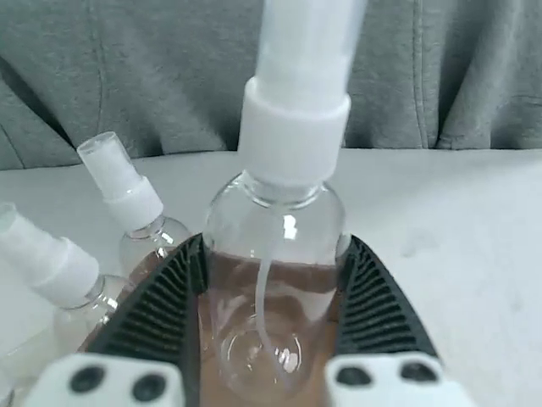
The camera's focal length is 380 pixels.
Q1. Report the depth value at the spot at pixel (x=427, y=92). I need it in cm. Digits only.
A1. 33.6

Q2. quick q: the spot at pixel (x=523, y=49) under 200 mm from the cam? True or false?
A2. false

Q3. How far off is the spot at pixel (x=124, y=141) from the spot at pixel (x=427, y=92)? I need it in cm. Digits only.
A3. 29.7

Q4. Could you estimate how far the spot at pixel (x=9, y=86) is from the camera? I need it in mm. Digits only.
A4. 380

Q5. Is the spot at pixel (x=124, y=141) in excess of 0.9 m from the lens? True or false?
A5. false

